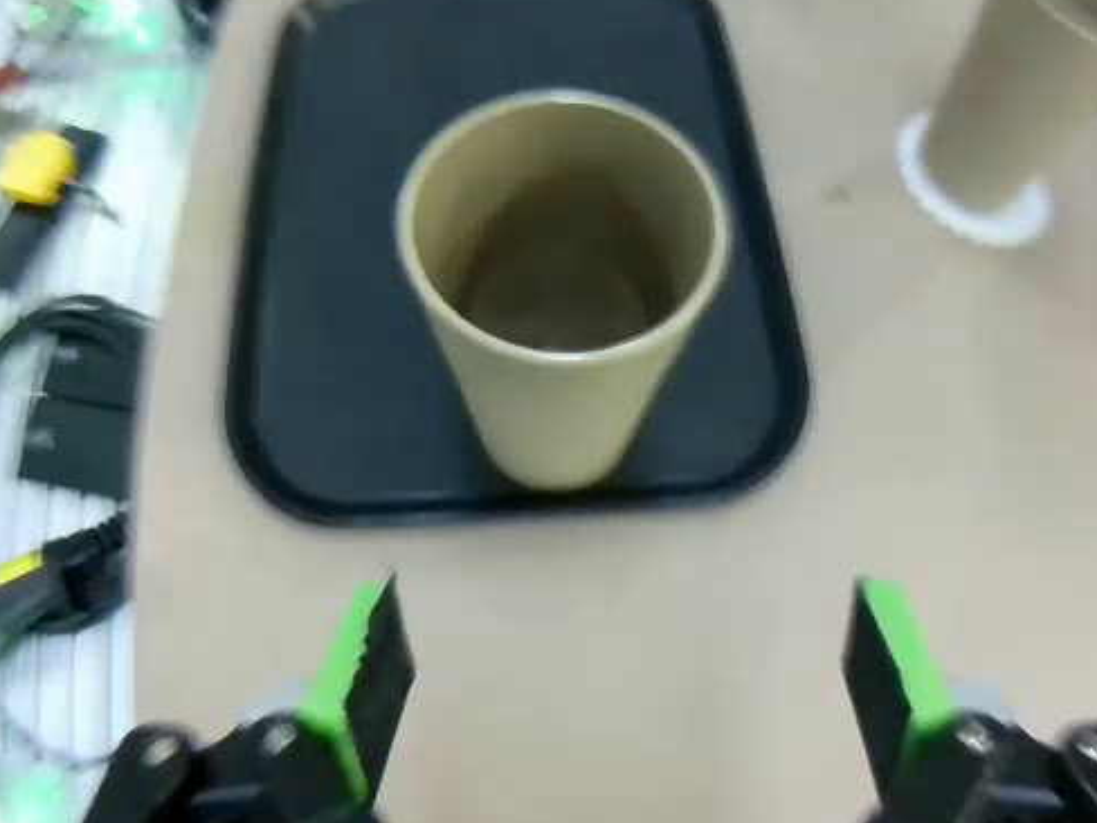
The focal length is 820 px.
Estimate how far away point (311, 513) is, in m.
0.327
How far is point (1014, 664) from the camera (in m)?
0.331
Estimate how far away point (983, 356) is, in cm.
39.4
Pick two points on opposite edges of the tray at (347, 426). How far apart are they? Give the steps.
Real size ≈ 26.2 cm
Opposite edges: (243, 257), (772, 217)
Size in pixels = √((772 − 243)² + (257 − 217)²) = 531 px
